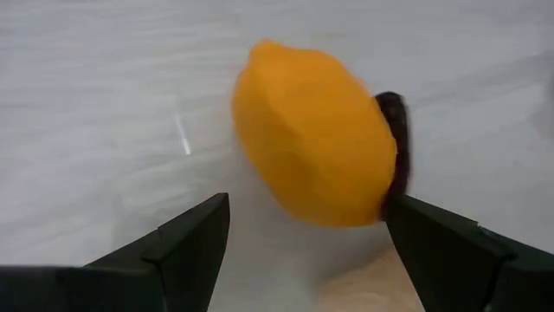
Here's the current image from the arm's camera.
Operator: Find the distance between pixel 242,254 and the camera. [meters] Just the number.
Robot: 0.122
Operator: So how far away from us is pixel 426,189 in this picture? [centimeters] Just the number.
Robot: 14.1
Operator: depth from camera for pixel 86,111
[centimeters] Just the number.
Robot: 11.7
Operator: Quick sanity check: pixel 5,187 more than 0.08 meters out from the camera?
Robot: Yes
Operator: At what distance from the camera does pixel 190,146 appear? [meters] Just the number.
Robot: 0.123
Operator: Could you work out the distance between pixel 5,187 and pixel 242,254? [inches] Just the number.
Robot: 3.8
